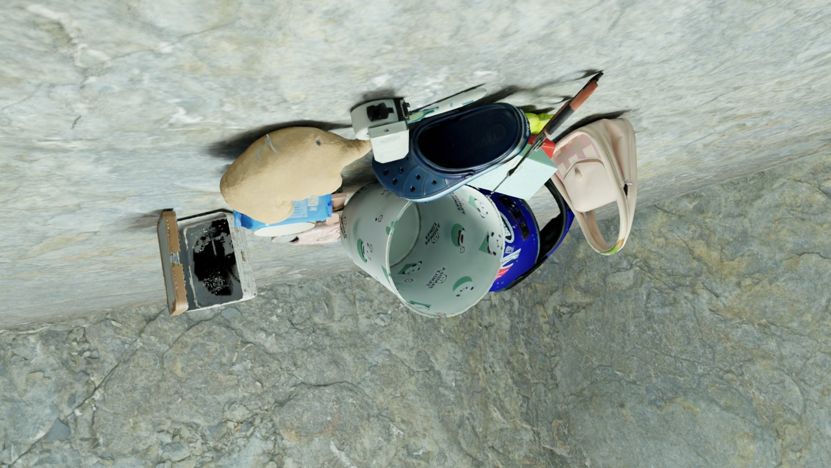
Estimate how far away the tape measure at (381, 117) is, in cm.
75.0
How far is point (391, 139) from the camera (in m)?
0.750
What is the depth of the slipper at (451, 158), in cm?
84.1
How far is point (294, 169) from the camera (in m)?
0.753
